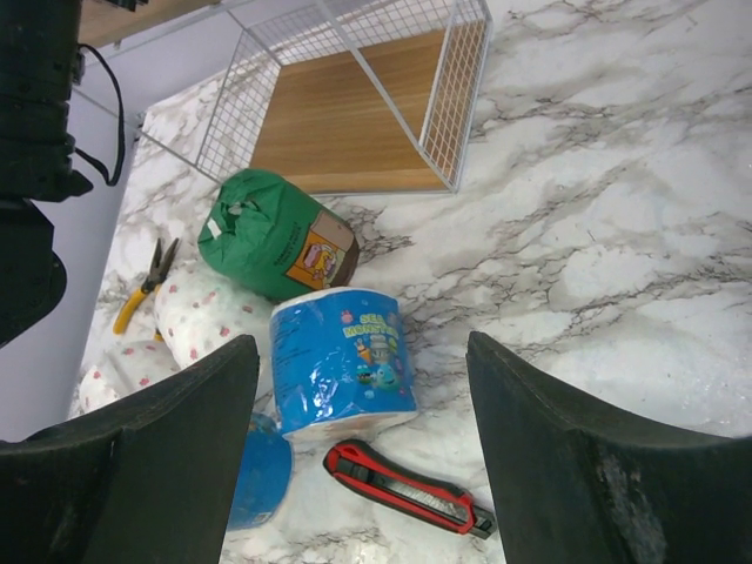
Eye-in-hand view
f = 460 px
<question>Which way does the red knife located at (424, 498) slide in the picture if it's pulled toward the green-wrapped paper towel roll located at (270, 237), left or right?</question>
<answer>left</answer>
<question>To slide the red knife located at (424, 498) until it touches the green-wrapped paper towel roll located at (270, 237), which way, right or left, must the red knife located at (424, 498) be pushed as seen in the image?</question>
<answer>left</answer>
